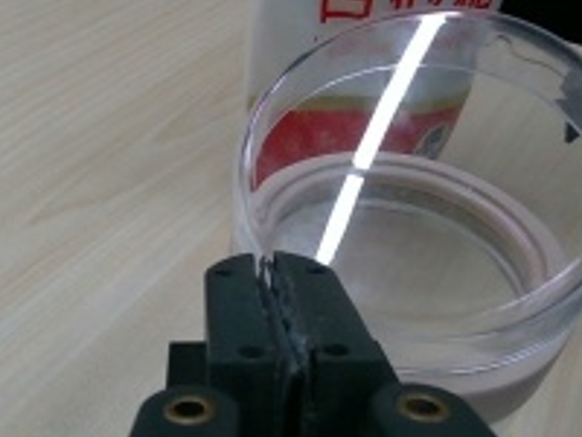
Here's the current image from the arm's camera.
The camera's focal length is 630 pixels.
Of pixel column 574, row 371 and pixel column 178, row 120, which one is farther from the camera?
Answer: pixel column 178, row 120
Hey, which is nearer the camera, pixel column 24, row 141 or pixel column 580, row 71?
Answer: pixel column 580, row 71
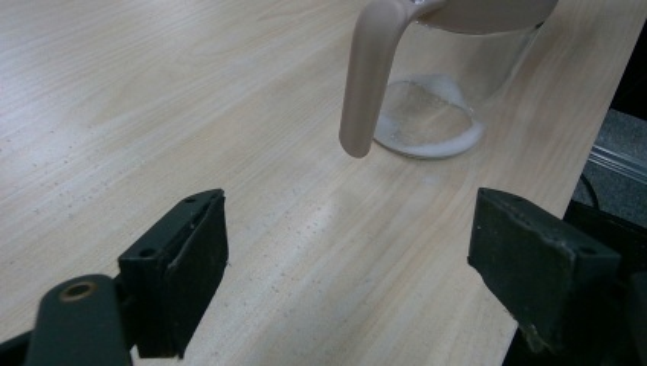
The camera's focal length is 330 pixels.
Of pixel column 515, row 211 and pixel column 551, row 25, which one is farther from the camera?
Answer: pixel column 551, row 25
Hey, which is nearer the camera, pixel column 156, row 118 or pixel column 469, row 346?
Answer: pixel column 469, row 346
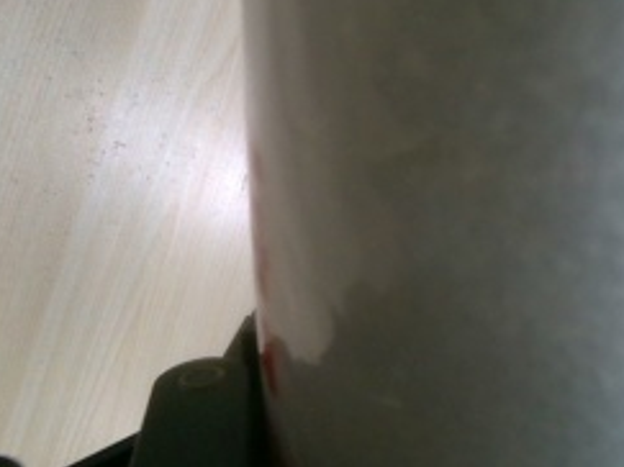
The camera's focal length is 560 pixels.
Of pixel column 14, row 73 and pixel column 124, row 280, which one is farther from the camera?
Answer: pixel column 124, row 280
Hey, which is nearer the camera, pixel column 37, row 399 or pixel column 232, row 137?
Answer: pixel column 37, row 399
